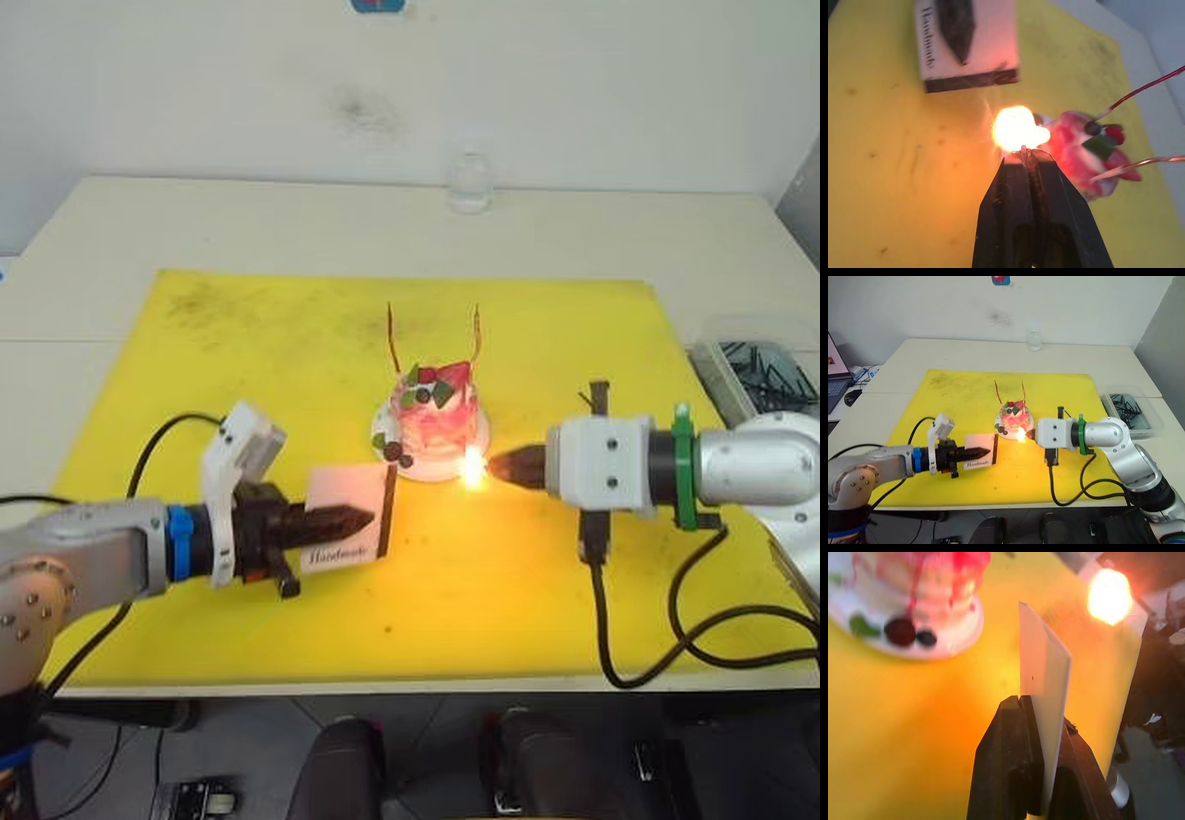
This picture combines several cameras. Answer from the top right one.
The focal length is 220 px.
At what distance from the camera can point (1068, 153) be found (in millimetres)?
179

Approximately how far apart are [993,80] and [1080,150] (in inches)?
3.53

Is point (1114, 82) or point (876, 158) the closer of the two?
point (876, 158)

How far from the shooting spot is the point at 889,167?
16.5 cm

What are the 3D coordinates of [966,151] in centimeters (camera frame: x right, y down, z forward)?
(-3.6, 1.7, 20.3)

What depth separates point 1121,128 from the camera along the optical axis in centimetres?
19.0

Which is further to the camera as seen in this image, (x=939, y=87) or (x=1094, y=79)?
(x=1094, y=79)

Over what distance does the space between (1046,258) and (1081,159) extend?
0.404 feet

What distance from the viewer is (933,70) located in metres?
0.18

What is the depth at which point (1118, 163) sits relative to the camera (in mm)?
177

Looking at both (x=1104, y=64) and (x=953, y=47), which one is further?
(x=1104, y=64)

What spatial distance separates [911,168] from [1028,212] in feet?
0.45

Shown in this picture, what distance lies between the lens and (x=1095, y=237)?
0.06 m

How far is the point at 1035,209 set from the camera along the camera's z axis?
0.07m

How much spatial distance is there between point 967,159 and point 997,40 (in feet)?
0.35

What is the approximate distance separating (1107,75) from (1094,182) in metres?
0.33

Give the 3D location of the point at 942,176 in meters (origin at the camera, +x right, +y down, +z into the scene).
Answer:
(-0.052, 0.037, 0.183)

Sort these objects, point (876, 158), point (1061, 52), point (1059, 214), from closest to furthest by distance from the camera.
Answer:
point (1059, 214)
point (876, 158)
point (1061, 52)

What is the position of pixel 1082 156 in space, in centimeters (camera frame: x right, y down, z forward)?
(6.3, 1.9, 17.6)

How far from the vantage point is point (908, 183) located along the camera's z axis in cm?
16.7

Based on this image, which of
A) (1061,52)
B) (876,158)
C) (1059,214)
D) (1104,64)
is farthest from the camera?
(1104,64)

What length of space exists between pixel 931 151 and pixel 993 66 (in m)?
0.09

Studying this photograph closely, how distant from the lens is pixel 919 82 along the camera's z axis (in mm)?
210
